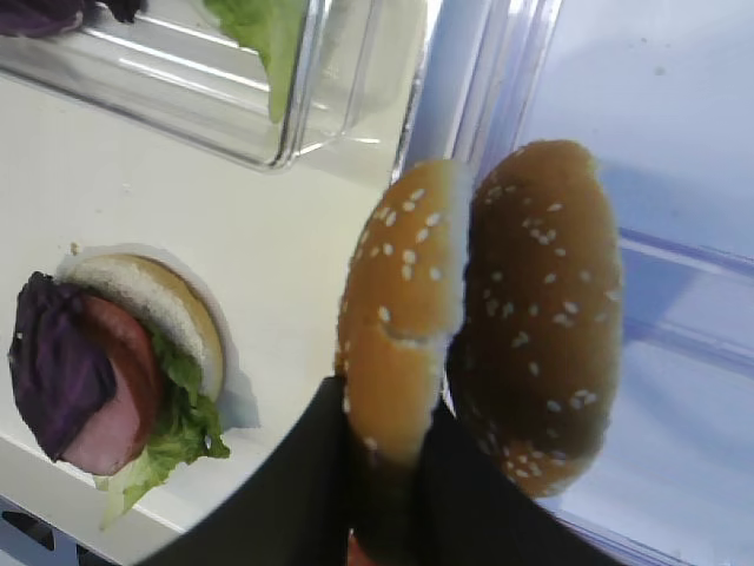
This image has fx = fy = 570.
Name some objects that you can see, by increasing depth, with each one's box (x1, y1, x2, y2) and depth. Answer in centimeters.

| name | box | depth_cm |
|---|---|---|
| clear plastic container | [451, 0, 754, 566] | 17.3 |
| green lettuce leaf | [204, 0, 307, 123] | 18.6 |
| purple cabbage leaf | [8, 272, 117, 461] | 22.7 |
| clear plastic container | [0, 0, 381, 171] | 22.8 |
| pink ham slice | [62, 297, 163, 476] | 23.1 |
| clear plastic container | [0, 0, 442, 564] | 23.5 |
| green lettuce leaf | [94, 327, 230, 529] | 24.8 |

